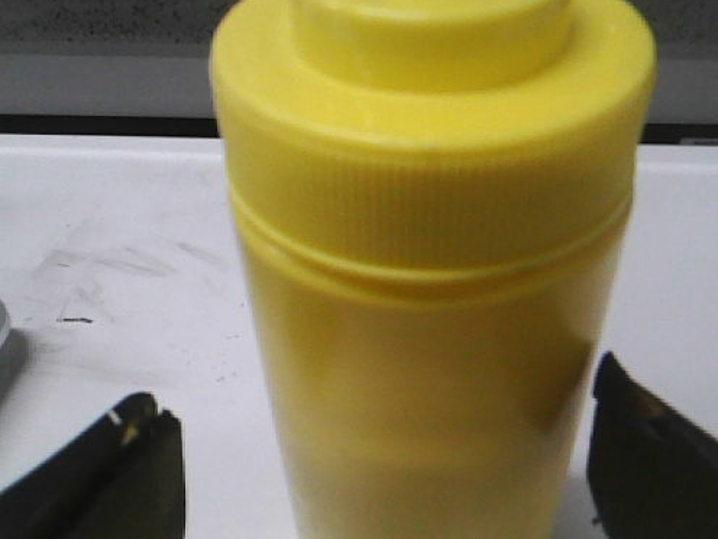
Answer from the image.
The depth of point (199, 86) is 14.5 in.
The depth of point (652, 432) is 3.7 in.
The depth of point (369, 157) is 3.2 in.
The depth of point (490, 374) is 4.1 in.
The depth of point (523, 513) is 5.6 in.
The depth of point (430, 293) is 3.6 in.
